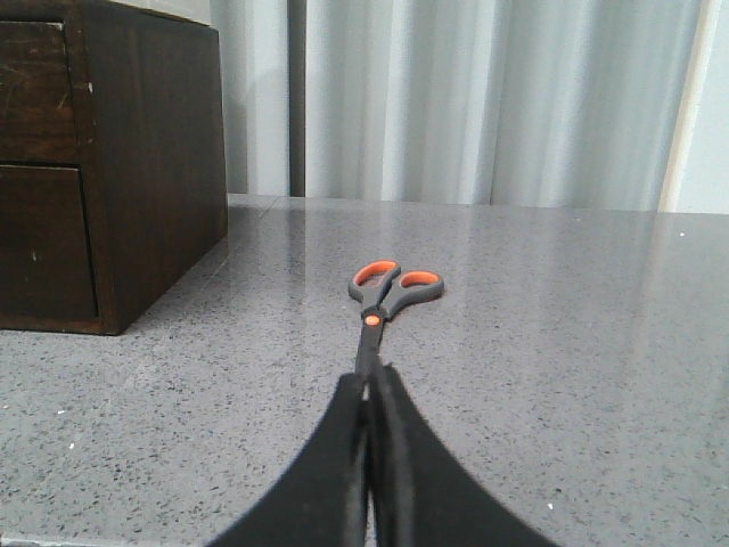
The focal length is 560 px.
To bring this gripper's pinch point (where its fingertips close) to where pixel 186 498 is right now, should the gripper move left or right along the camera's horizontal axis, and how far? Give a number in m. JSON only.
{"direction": "left", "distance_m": 0.079}

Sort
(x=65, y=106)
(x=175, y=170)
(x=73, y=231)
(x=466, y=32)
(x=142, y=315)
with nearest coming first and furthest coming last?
(x=65, y=106) → (x=73, y=231) → (x=142, y=315) → (x=175, y=170) → (x=466, y=32)

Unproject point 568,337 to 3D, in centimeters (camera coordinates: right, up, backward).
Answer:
(15.0, -5.6, -40.6)

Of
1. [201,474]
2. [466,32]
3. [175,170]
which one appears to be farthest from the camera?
[466,32]

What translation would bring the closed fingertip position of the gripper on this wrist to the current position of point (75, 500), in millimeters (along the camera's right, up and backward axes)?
(-125, -71, -125)

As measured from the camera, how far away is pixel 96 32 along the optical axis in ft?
1.074

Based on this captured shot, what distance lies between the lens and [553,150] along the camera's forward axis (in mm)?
767

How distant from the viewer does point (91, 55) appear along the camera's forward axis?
324 mm

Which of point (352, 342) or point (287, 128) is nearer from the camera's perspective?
point (352, 342)

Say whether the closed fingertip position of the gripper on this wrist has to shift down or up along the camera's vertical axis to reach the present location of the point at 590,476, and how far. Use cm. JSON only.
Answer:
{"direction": "down", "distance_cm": 7.0}

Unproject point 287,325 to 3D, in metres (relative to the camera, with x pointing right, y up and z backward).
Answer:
(-0.053, -0.047, -0.407)

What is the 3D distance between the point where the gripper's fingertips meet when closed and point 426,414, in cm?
20.3

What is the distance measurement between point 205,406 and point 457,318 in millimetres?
203

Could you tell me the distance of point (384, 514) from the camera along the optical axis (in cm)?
7.8

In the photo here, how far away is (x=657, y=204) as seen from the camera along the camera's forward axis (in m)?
0.782

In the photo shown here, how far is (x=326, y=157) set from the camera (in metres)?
0.776

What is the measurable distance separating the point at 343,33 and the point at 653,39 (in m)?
0.391

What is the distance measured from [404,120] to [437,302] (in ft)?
1.193

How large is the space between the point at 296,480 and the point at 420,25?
0.720 m

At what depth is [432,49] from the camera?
72.5 centimetres

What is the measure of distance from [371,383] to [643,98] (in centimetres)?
76.7

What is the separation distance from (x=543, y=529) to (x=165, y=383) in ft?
0.706

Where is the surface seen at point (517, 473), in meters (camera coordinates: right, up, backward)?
(0.074, -0.101, -0.268)

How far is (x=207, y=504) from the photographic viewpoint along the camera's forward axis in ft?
0.797

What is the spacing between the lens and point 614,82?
73.5cm

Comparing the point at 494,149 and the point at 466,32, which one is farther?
the point at 494,149

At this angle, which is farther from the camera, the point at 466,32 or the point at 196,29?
the point at 466,32
